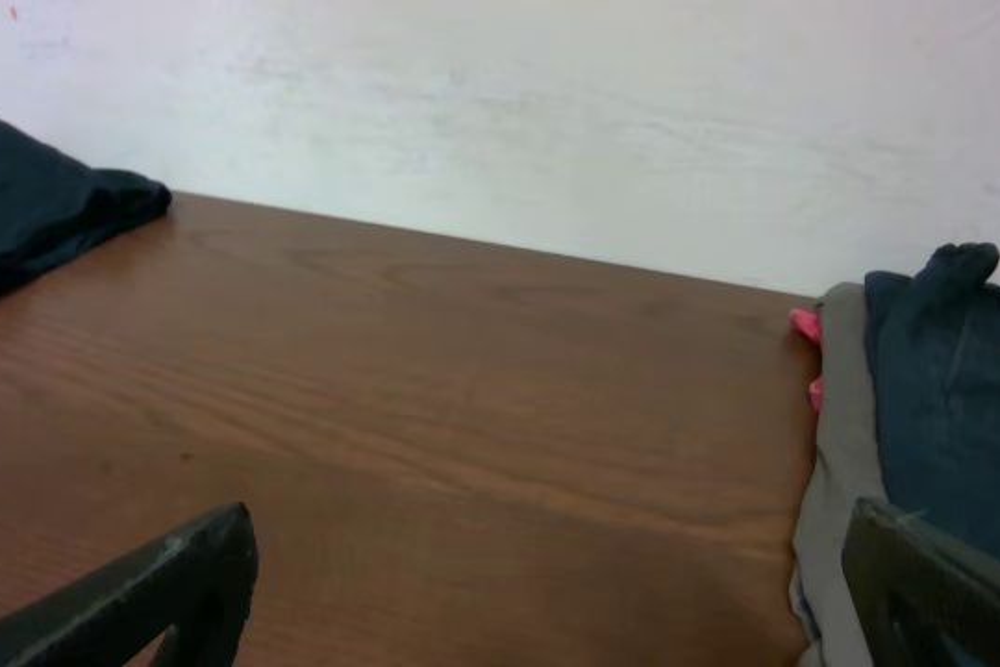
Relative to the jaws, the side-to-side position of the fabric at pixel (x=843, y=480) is 16.1 cm to the right.
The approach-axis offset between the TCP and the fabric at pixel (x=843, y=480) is 19.0 cm.
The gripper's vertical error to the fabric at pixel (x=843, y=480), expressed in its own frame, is 13.7 cm down.
